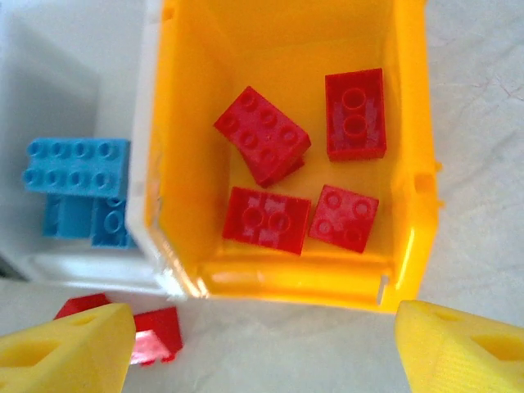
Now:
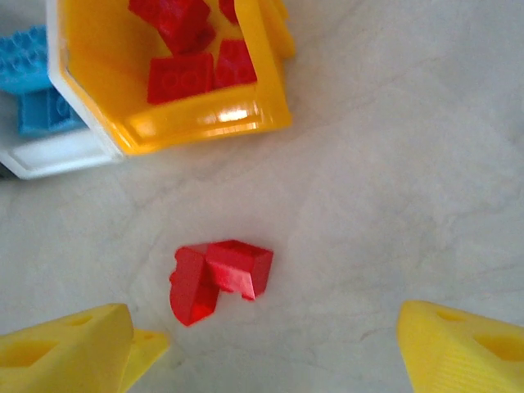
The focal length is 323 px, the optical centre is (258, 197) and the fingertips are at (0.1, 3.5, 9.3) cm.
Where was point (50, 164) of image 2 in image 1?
[80, 281]
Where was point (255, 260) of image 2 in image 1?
out of view
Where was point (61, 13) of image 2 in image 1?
[155, 152]
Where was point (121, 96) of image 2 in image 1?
[198, 234]
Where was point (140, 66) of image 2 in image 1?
[214, 188]
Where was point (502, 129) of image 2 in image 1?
out of view
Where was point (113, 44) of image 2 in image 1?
[197, 174]
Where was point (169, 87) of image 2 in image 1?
[252, 224]
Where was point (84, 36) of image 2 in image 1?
[175, 176]
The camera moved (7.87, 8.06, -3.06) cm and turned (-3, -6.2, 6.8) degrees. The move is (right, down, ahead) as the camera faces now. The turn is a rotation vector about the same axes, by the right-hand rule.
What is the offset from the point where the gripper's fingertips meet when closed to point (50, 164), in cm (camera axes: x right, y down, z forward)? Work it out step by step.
Same point in image 1: (80, 281)
Lens distortion: small
With the camera's turn undone = (80, 281) rotated by (3, 6.2, -6.8) degrees = (134, 277)
Disparity in y = 277 - 164 = 113 px
Pixels from centre = 277 - 197 = 80 px
Depth = (focal length · move down - pixels from centre · move ahead) / disparity = (323 · 8.06 - 80 · (-3.06)) / 113 = (2603.38 - (-244.8)) / 113 = 2848.18 / 113 = 25.2 cm
Right of the camera ≈ -16.5 cm
Down from the camera ≈ -2.6 cm
Offset = (right, down, depth) - fingertips = (-16.5, -2.6, 25.2) - (0.1, 3.5, 9.3) = (-16.6, -6.1, 15.9) cm
Between the fingers? no
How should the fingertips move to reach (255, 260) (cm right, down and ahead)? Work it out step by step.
Same point in image 1: out of view, so can't triangulate
Depth ≈ 18.8 cm
Right of the camera = (x - centre x) · depth / focal length = (255 - 258) · 18.8 / 323 = -0.2 cm
Down from the camera = (y - centre y) · depth / focal length = (260 - 197) · 18.8 / 323 = 3.7 cm
Offset = (right, down, depth) - fingertips = (-0.2, 3.7, 18.8) - (0.1, 3.5, 9.3) = (-0.3, 0.2, 9.5) cm
Between the fingers? no
